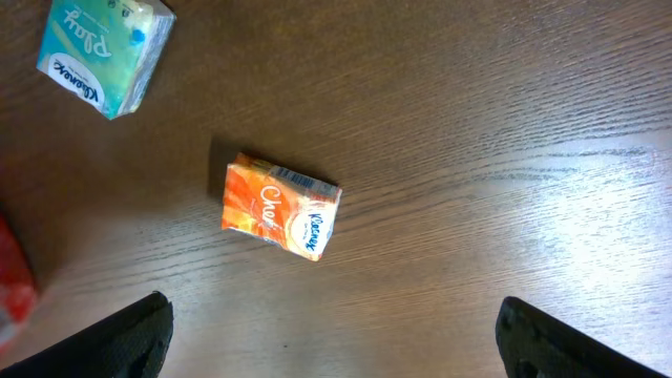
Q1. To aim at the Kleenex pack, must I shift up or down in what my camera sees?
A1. up

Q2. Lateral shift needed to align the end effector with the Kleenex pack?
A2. left: 0.122 m

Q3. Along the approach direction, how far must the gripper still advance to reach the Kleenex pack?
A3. 0.125 m

